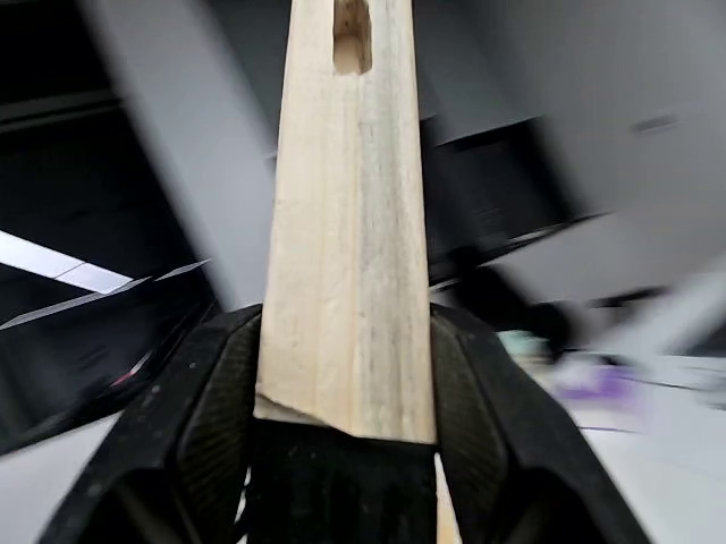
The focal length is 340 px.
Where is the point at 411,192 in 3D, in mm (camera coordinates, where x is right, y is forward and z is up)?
(15, 88, 26)

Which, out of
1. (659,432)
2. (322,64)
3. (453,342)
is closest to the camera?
(453,342)

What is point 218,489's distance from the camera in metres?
0.06

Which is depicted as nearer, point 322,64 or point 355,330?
point 355,330

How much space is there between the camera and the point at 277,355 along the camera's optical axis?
7.7 cm

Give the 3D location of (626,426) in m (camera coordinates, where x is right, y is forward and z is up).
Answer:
(0.432, 0.543, -0.212)

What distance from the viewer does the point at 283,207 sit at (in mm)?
90

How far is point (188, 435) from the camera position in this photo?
56mm

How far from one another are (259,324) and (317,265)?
2.0 centimetres

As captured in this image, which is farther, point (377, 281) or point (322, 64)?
point (322, 64)

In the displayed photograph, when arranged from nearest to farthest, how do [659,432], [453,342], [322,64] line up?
1. [453,342]
2. [322,64]
3. [659,432]

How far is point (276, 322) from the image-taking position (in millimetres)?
80

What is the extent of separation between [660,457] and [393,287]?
23.34 inches

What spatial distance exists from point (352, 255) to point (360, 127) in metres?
0.04

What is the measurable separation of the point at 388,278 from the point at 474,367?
0.095 feet

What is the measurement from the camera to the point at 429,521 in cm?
7.0

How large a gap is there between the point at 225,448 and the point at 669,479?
57.8 cm

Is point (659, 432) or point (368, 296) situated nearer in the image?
point (368, 296)

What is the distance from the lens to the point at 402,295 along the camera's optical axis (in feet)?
0.26

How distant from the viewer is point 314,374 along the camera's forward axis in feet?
0.25

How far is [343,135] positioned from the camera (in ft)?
0.31

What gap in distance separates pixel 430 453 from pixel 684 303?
3.810 ft

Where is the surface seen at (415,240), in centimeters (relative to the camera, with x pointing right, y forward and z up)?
(1.5, 8.4, 1.3)
